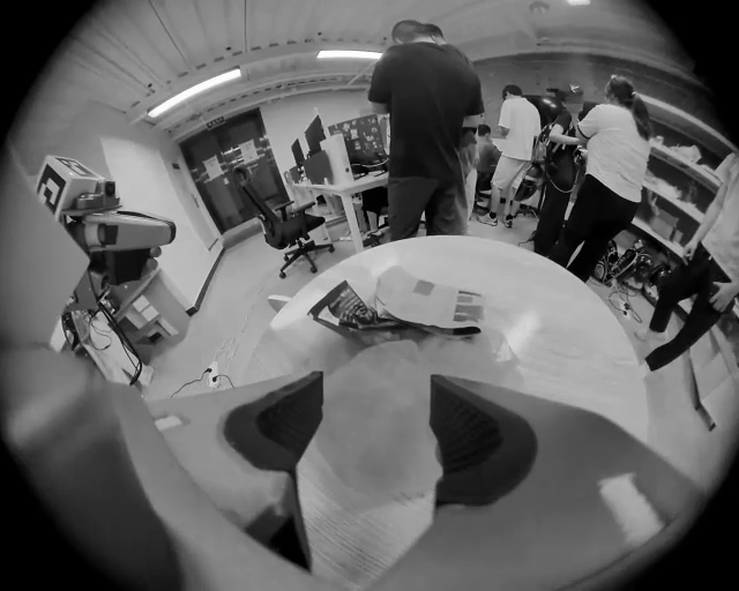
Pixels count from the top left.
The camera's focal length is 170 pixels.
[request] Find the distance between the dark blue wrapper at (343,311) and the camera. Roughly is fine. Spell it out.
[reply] Twenty-one centimetres.
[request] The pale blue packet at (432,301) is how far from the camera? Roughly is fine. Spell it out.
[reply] Twenty-four centimetres.
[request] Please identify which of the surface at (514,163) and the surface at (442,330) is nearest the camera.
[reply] The surface at (442,330).
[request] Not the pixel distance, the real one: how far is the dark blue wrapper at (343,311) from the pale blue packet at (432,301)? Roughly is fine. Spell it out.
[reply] Thirteen centimetres.
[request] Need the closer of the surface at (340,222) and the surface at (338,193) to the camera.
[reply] The surface at (338,193).
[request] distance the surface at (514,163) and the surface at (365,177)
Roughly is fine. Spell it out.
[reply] One hundred sixty-five centimetres.
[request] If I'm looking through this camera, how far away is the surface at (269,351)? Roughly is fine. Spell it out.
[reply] Twenty-four centimetres.
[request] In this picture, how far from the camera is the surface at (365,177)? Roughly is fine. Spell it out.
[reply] One hundred fifteen centimetres.
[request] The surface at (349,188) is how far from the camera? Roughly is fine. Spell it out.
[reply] One hundred three centimetres.
